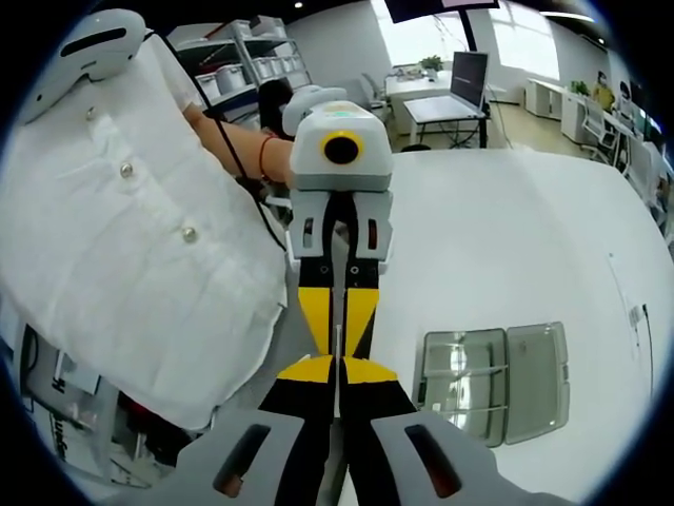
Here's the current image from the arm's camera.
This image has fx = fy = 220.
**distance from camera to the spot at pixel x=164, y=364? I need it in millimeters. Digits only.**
127

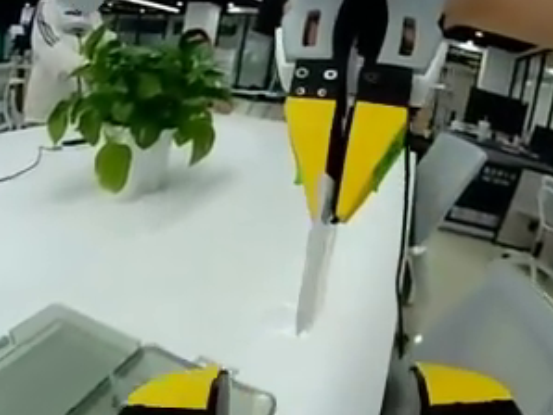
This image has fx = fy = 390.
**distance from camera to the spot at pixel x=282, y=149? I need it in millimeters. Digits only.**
1343

